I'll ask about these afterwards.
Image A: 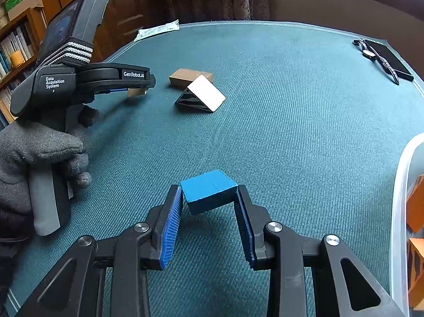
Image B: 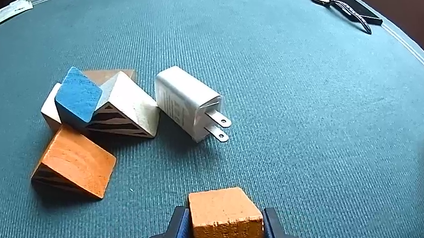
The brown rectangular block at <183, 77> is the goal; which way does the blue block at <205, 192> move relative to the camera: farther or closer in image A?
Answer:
farther
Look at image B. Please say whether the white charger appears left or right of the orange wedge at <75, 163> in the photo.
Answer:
right
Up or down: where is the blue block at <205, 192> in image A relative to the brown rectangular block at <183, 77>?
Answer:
down
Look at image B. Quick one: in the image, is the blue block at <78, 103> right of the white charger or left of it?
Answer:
left
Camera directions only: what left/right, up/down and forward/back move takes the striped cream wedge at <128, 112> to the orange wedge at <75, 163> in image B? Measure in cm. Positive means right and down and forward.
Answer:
[-2.5, +3.0, -2.0]
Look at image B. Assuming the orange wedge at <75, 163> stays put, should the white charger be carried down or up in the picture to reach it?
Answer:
down
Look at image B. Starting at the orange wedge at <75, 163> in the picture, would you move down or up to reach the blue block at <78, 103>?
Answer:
up
